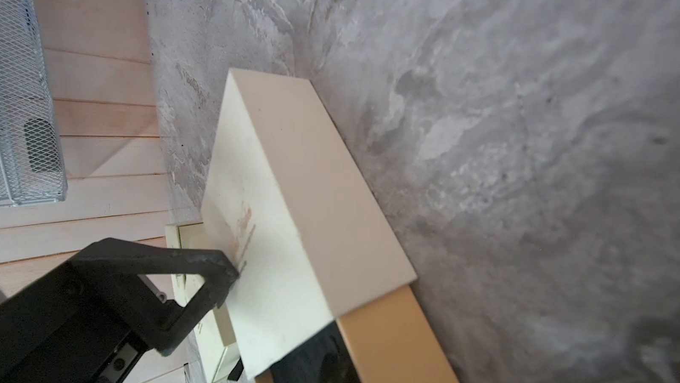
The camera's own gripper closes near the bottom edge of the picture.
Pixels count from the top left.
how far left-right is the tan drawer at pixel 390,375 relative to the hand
right by 0.5 inches
